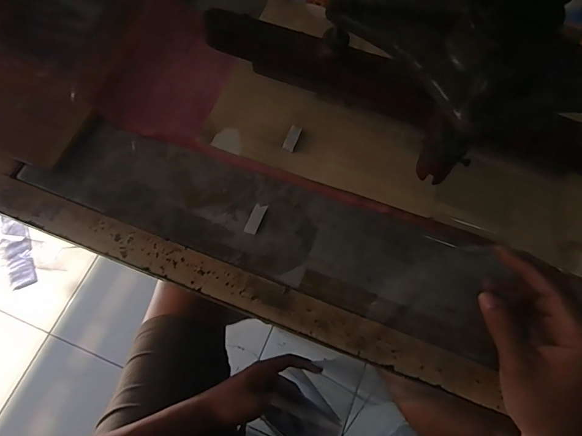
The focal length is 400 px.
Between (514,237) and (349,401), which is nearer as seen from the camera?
(514,237)

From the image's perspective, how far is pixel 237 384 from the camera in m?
0.551

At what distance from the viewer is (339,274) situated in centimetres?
38.6

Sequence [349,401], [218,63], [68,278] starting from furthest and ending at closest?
[68,278] > [349,401] > [218,63]

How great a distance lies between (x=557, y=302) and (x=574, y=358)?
42mm

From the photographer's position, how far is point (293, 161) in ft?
1.390

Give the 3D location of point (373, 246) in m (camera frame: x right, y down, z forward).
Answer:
(0.082, 0.028, 0.393)

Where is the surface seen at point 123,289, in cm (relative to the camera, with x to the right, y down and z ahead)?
(-53.0, 22.6, 127.0)

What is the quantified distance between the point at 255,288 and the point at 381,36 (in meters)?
0.244

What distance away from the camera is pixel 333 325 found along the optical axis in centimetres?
37.1

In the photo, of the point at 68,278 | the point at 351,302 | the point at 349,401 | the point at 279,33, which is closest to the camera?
the point at 351,302

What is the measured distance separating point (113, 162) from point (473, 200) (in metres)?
0.379

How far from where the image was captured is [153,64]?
0.459m

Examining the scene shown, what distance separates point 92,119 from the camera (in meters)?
0.429

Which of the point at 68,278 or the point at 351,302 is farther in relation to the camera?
the point at 68,278

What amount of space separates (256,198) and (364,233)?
0.115 meters

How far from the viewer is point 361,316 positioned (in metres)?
0.370

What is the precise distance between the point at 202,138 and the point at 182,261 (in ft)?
0.445

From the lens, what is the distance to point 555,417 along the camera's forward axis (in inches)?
11.62

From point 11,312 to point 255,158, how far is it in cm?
126.0

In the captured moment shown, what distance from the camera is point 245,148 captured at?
42.7cm

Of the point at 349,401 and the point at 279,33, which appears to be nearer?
the point at 279,33

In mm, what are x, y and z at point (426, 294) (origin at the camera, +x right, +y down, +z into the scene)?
(130, 73, 380)
